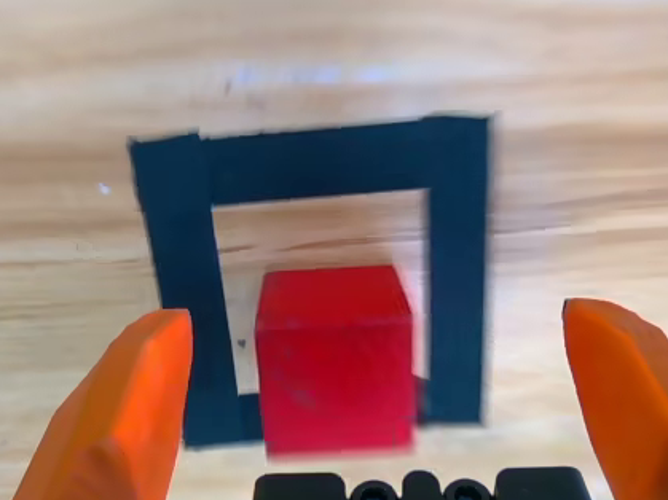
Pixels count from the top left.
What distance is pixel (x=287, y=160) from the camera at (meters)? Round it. 0.18 m.
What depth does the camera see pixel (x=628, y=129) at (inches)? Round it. 7 in.
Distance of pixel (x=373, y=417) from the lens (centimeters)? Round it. 16 cm.
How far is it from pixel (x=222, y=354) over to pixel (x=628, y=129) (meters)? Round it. 0.14 m.
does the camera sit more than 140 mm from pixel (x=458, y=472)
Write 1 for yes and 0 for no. 1
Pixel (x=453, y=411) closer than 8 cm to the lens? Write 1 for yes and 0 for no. 0
